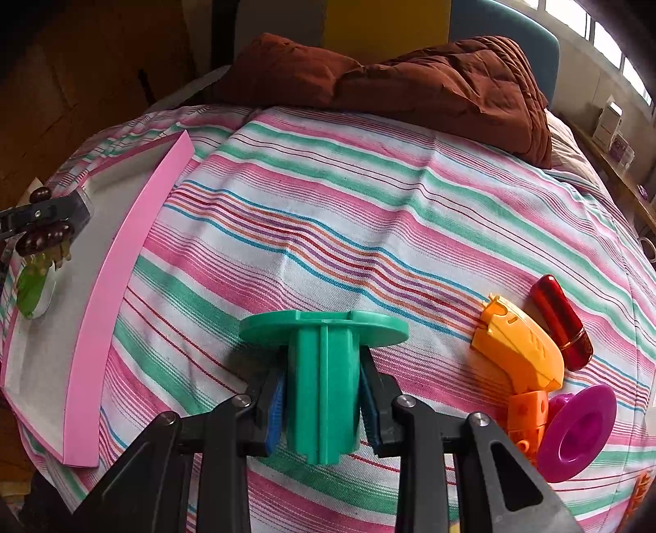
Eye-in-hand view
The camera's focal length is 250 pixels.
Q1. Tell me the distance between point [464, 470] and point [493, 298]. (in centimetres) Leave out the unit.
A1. 9.8

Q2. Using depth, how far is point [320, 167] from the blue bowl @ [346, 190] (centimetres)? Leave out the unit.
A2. no blue bowl in this image

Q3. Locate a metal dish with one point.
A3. no metal dish visible

